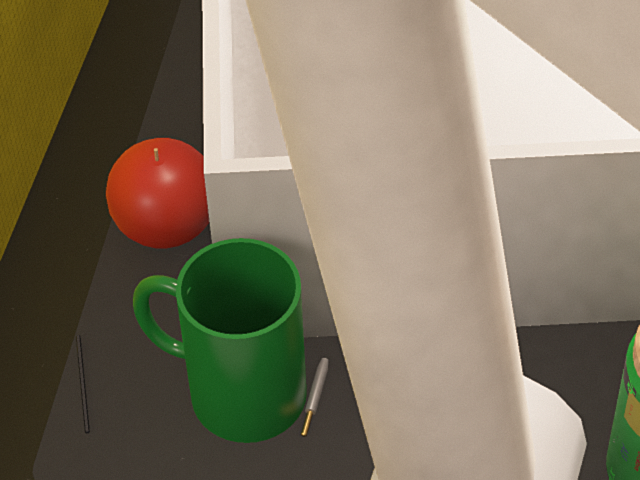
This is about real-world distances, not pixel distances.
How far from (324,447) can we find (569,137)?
1.002 ft

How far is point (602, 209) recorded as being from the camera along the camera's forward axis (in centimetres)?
107.7

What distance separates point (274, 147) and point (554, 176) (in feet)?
0.905

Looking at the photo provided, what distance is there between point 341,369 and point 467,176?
1.390ft

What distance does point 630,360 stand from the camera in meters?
1.007

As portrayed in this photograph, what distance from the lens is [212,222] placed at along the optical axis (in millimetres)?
1069

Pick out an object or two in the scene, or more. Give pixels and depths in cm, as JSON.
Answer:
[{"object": "mug", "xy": [242, 367], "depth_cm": 105.3}]

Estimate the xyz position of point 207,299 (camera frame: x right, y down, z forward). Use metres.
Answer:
(-0.070, 0.037, 1.104)

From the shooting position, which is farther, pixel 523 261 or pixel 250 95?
pixel 250 95

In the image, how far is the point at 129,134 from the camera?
210.5cm

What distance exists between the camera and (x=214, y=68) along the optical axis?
1.085 meters

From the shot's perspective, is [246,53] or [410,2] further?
[246,53]

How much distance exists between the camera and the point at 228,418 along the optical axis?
109.9cm

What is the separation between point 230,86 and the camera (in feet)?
4.109

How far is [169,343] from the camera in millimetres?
1127

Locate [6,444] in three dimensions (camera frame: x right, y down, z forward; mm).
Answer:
(-324, 211, 1845)

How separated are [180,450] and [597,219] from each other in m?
0.295

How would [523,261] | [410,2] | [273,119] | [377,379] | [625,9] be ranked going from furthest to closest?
[273,119]
[523,261]
[377,379]
[410,2]
[625,9]
